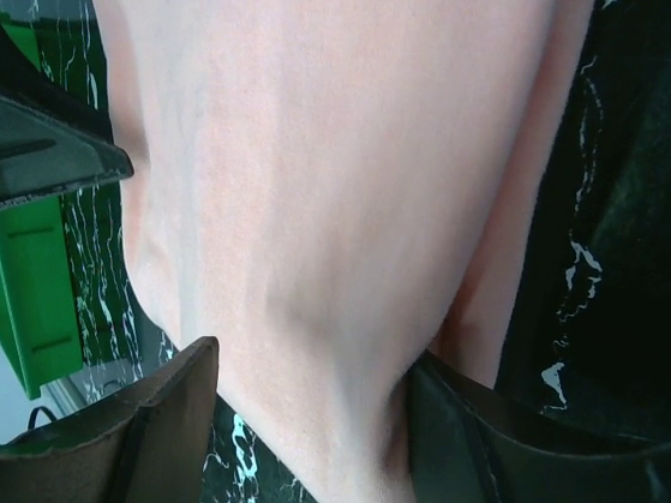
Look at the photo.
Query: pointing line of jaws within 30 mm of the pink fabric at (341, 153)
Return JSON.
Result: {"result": false}
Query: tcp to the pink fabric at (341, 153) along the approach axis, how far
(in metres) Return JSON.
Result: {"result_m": 0.043}
